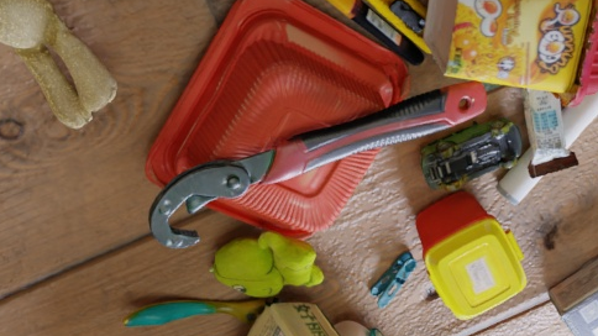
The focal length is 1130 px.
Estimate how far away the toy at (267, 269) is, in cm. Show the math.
Edges: (214, 276), (315, 252)
Real span across the line of sight: about 8.8 cm
Span in pixels = sqrt((315 - 214)^2 + (276 - 252)^2) = 104 px
Distance = focal length * real span / span in pixels = 1130 * 8.8 / 104 = 95.6 cm
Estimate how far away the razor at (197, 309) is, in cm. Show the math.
Edges: (129, 315), (264, 308)
Real span across the line of sight: about 11.7 cm
Span in pixels = sqrt((264 - 129)^2 + (315 - 308)^2) = 135 px
Distance = focal length * real span / span in pixels = 1130 * 11.7 / 135 = 97.9 cm
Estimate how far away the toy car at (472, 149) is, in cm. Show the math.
Edges: (421, 172), (521, 134)
Real span across the line of sight: about 9.1 cm
Span in pixels = sqrt((521 - 421)^2 + (172 - 134)^2) = 107 px
Distance = focal length * real span / span in pixels = 1130 * 9.1 / 107 = 96.1 cm
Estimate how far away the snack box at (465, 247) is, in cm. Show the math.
Edges: (439, 199), (497, 305)
Real span across the line of sight: about 10.7 cm
Span in pixels = sqrt((497 - 439)^2 + (305 - 199)^2) = 121 px
Distance = focal length * real span / span in pixels = 1130 * 10.7 / 121 = 99.9 cm
